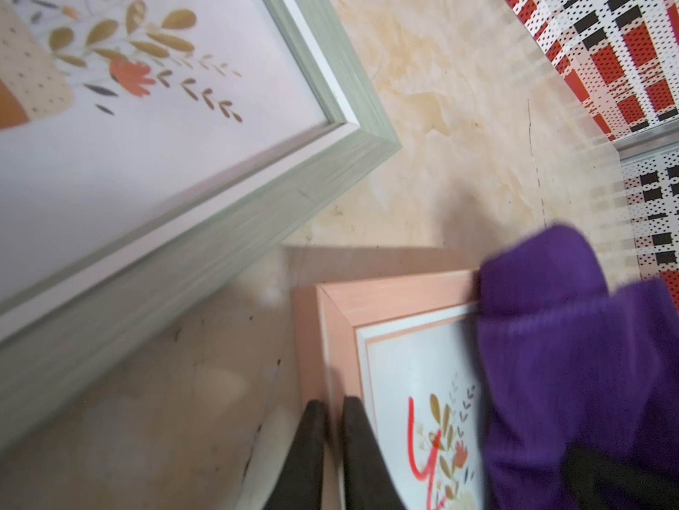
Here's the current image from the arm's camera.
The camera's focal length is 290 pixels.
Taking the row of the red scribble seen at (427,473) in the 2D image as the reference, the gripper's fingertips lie above it.
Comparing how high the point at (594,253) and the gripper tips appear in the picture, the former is higher.
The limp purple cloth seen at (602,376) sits 12cm from the camera.
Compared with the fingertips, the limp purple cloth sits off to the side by 12cm to the right.
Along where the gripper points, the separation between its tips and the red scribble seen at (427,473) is 1cm.
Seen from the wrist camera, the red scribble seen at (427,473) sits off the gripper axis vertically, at 5cm down.
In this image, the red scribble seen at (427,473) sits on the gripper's right.
